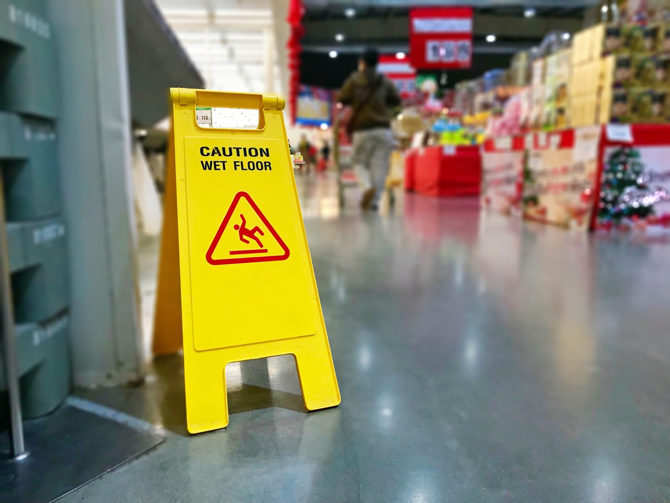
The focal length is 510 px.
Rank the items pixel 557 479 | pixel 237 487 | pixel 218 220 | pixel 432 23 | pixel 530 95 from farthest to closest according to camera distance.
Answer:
1. pixel 432 23
2. pixel 530 95
3. pixel 557 479
4. pixel 237 487
5. pixel 218 220

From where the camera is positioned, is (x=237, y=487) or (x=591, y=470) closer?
(x=237, y=487)

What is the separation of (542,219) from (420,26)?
4778mm

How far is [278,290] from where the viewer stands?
54 cm

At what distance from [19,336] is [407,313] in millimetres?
1338

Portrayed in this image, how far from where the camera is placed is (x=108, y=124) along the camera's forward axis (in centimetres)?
148

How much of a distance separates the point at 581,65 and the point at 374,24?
11519mm

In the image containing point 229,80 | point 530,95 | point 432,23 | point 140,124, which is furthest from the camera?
point 432,23

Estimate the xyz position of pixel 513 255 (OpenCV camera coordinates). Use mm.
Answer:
(1093, 25, 3137)

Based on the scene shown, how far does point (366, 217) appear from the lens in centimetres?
472

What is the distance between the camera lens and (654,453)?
1.09 metres

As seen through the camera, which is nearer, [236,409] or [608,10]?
[236,409]

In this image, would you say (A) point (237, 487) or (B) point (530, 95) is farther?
(B) point (530, 95)

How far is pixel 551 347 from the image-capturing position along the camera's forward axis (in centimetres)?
169

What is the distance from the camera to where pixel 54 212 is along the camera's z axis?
1408 millimetres

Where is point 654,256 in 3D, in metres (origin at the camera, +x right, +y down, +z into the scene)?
(1.93, 0.03, 3.09)

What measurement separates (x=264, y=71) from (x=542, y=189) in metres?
4.18

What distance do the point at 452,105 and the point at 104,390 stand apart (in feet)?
43.8

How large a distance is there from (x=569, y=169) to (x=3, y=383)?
4115 mm

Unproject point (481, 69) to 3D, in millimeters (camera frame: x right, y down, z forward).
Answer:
(4979, -6170, 17344)

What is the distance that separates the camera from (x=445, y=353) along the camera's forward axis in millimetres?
1671

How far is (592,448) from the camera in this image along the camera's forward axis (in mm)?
1120

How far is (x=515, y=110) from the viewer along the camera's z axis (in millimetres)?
5664
